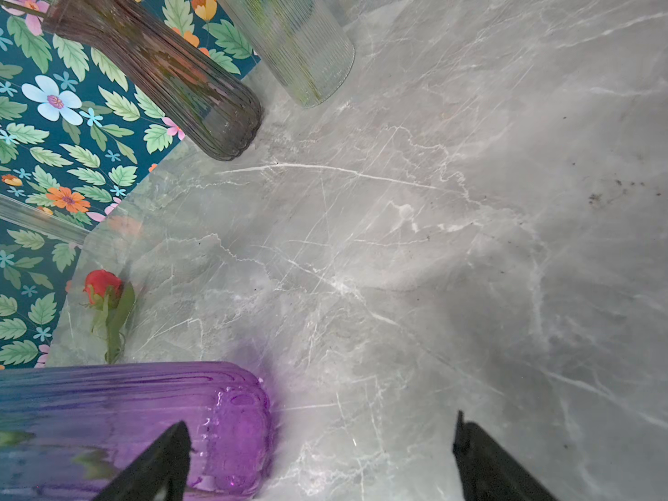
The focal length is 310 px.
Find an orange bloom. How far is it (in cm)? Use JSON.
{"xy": [68, 199], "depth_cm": 74.9}
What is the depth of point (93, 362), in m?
0.494
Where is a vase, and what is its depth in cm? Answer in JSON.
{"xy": [202, 97], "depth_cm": 36.4}
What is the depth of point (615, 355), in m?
0.137
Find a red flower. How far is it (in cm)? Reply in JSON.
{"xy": [102, 279], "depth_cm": 49.6}
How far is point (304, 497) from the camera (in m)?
0.202
